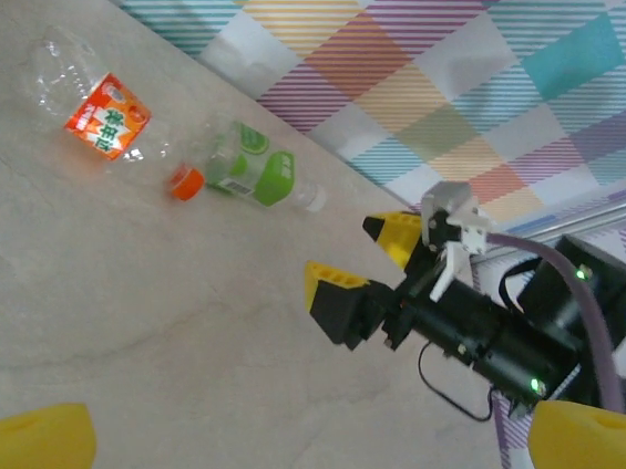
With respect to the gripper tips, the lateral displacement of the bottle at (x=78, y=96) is 16.5cm left.
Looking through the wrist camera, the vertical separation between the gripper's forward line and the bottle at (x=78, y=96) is 4.3cm up.
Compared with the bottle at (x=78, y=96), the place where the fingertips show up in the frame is lower.
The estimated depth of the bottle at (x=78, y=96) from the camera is 30.9cm.
